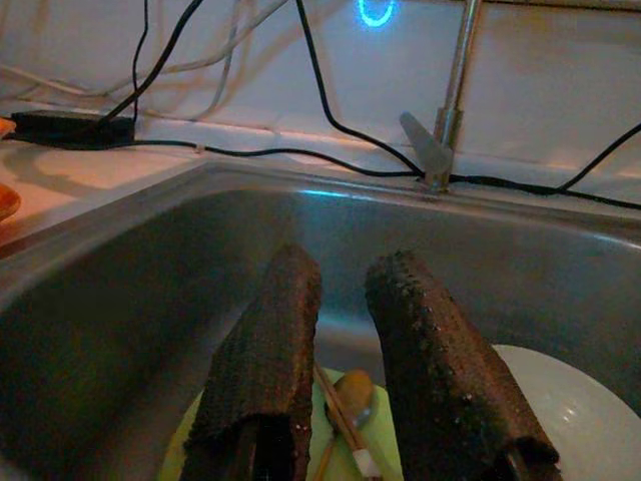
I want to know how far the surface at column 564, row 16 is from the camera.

About 409 mm.

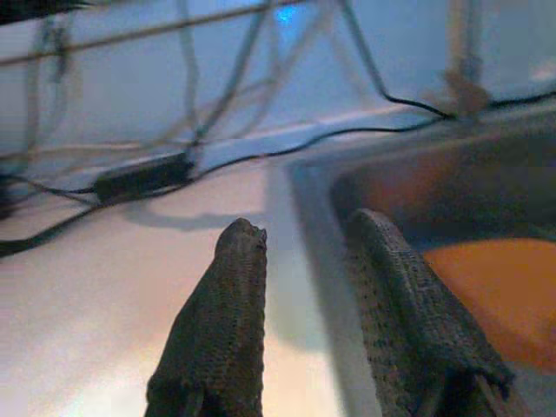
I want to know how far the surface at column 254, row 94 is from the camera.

About 495 mm.

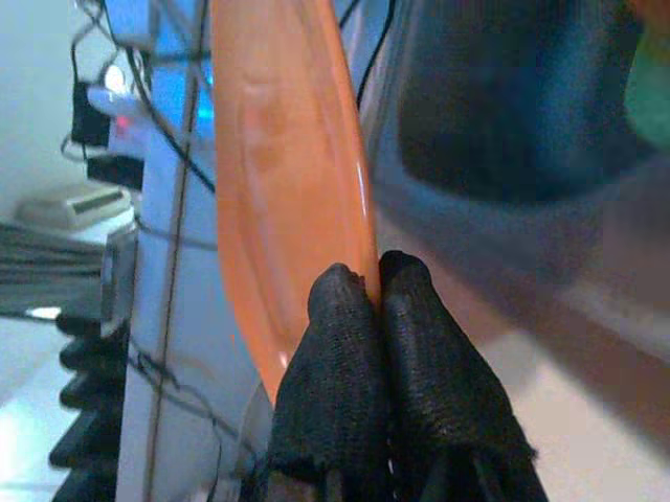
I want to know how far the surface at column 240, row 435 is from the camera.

About 588 mm.

